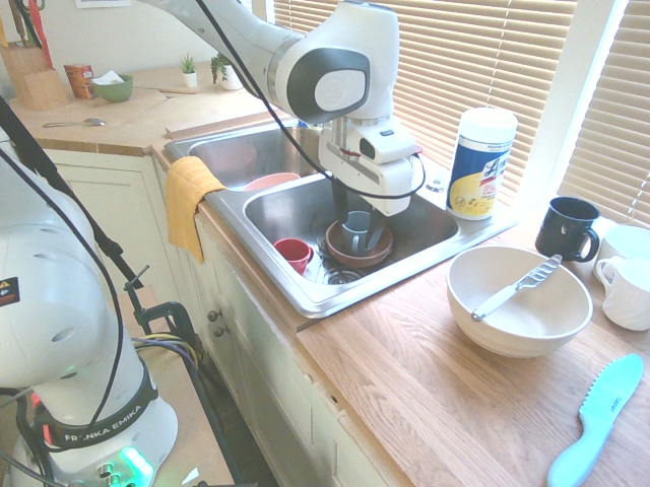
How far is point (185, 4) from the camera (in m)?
0.41
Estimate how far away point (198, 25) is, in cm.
44.6
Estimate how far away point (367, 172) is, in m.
0.58
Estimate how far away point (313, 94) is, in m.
0.44
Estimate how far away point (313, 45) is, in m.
0.44
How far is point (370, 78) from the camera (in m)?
0.47
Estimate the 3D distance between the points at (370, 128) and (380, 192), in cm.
8.8
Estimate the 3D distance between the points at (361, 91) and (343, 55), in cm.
4.6
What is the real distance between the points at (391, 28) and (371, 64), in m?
0.05
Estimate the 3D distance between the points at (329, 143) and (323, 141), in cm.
1.5
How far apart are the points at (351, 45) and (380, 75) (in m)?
0.06
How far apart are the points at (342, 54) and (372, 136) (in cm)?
11.4
